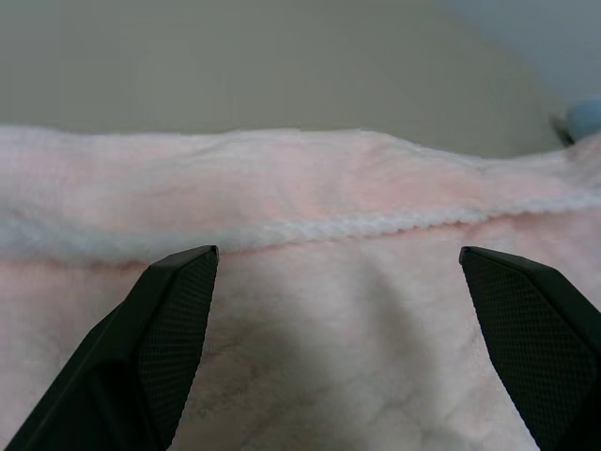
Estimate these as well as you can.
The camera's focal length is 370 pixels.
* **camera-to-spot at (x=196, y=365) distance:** 3.4 in.
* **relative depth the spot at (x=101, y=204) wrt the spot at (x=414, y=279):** -1.4 in.
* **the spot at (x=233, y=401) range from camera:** 4.7 in.
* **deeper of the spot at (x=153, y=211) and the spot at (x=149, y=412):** The spot at (x=153, y=211).
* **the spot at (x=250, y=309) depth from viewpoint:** 5.5 in.
